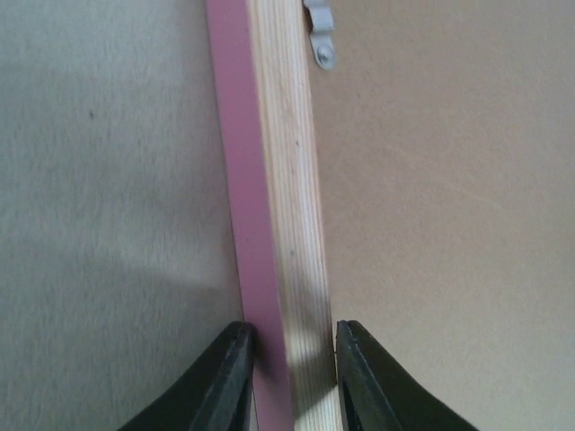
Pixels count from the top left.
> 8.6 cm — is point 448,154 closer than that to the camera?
Nope
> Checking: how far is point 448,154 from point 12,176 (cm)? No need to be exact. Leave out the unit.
15
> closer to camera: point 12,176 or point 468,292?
point 12,176
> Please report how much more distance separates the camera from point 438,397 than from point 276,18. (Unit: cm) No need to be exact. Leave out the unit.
8
